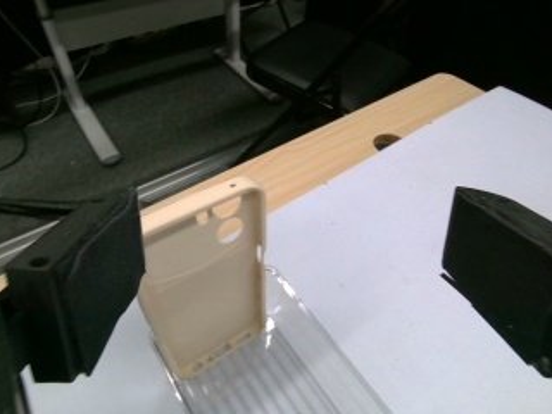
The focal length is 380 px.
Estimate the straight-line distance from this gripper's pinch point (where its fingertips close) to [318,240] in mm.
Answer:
278

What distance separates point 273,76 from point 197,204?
0.896 metres

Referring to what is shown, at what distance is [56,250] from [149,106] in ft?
5.380

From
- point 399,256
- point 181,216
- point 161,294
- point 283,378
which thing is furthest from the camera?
point 399,256

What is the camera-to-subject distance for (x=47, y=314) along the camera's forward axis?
0.211ft

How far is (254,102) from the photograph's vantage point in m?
1.633

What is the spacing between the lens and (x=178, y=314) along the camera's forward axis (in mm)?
240

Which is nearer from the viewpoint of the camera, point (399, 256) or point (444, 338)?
point (444, 338)

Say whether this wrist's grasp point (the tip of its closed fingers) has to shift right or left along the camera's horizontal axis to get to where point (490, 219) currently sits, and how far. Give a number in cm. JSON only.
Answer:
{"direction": "right", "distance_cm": 4.0}

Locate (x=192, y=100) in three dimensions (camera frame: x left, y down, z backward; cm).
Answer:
(36.2, -45.9, -161.4)

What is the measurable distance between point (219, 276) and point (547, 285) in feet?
0.648

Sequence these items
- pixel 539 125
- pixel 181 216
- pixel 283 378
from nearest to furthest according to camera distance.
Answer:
pixel 181 216, pixel 283 378, pixel 539 125

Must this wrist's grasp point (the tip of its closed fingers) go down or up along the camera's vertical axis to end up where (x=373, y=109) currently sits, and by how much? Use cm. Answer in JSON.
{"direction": "up", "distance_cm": 15.3}

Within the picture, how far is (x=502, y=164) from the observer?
0.482 metres

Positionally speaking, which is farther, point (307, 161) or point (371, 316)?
point (307, 161)

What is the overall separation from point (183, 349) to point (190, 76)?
1664mm

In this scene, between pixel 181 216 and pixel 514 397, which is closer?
pixel 181 216

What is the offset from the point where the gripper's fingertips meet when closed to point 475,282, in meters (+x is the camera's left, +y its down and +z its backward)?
(-0.041, 0.016, 0.020)

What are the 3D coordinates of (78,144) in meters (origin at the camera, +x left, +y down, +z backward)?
(0.740, -0.236, -1.386)

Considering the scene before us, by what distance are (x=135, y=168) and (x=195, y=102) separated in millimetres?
445

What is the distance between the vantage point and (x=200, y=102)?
5.270 feet

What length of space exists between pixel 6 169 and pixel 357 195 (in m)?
1.339

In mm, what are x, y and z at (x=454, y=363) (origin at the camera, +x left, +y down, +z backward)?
(-149, 130, -312)

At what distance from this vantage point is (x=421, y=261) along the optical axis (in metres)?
0.377

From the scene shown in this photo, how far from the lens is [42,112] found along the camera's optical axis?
1480 millimetres

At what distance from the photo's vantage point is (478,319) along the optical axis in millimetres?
339

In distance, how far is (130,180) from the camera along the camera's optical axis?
4.221ft
